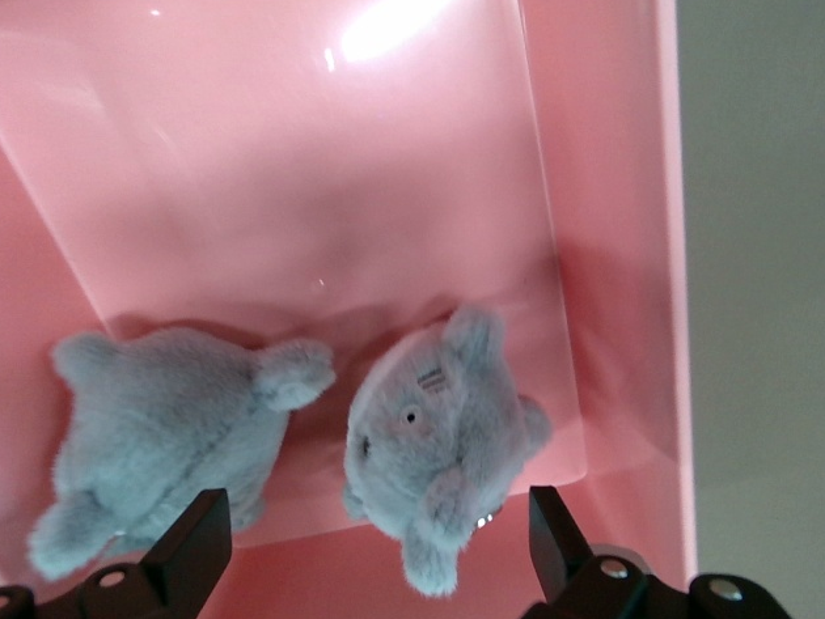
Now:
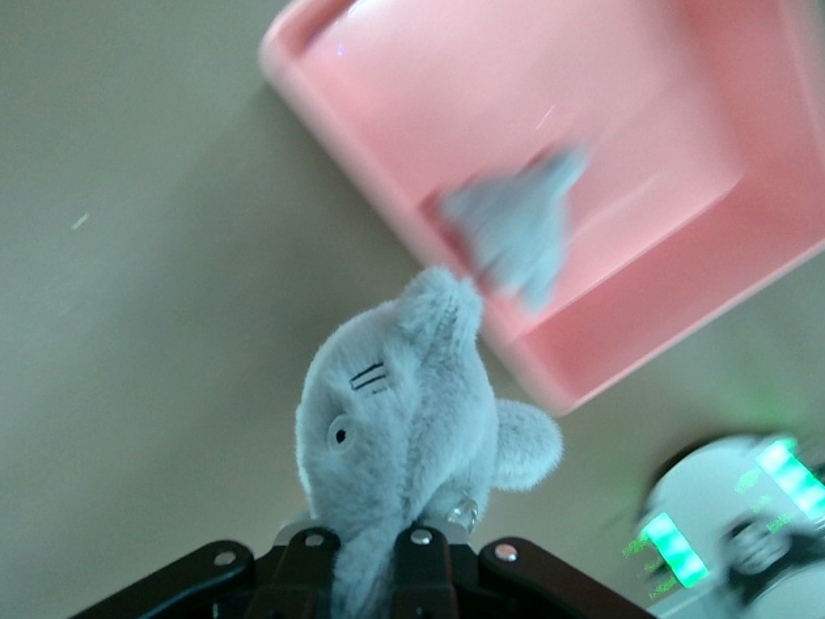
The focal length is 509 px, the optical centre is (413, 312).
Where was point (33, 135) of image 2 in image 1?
out of view
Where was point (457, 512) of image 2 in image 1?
moved
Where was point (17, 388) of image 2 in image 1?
out of view
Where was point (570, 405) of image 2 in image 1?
out of view
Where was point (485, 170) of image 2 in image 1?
[218, 312]
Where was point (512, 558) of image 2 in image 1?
on the gripper
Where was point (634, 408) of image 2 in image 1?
out of view
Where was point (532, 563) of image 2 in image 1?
on the gripper
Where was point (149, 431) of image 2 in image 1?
out of view
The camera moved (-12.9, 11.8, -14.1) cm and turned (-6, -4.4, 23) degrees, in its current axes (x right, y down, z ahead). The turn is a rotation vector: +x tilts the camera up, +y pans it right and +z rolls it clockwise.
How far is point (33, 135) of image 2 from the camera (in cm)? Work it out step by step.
Match in image 1: out of view, so can't triangulate
Estimated depth ≈ 33.7 cm
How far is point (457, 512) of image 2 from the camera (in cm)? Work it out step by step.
Match in image 1: it moved, so can't triangulate
Estimated depth ≈ 14.3 cm
